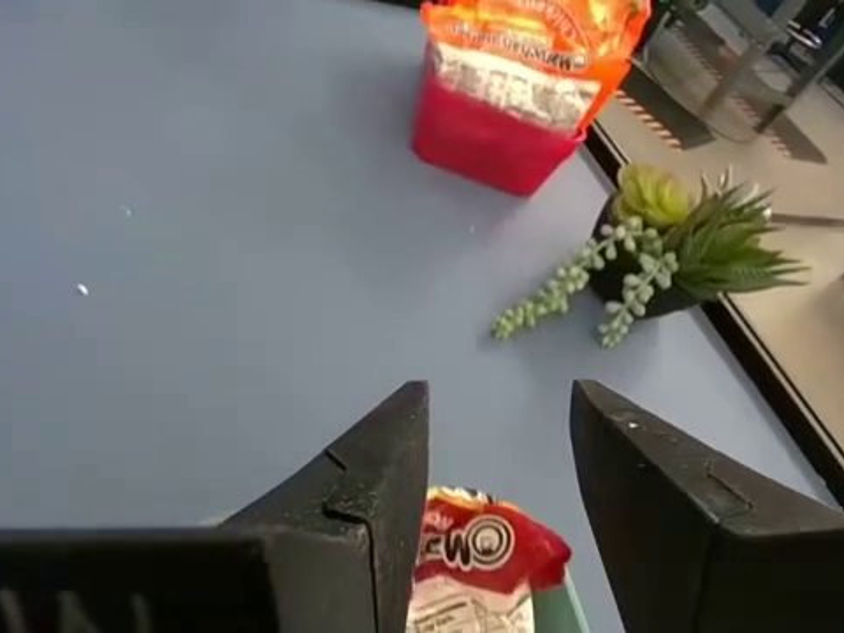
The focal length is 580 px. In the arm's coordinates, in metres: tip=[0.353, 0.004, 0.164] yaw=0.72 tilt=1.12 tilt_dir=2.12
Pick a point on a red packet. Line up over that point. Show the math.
Red packet: pixel (472, 549)
Going straight down, the gripper lands at: (341, 624)
Gap right in the picture ≈ 0.019 m
Gap up in the picture ≈ 0.001 m
Picture right, in the arm's axes = (cos(yaw), sin(yaw)) = (cos(0.72), sin(0.72)) = (0.752, 0.659)
Picture up, in the arm's axes = (-sin(yaw), cos(yaw)) = (-0.659, 0.752)
Move = gap right × picture right + gap up × picture up = 0.019 × (0.752, 0.659) + 0.001 × (-0.659, 0.752) = (0.014, 0.013) m
Target = tip + move = (0.353, 0.004) + (0.014, 0.013) = (0.367, 0.017) m
Length of the move = √(0.014² + 0.013²) = 0.019 m
Lined up before moving (within 0.02 m)? 0.019 < 0.02, so yes
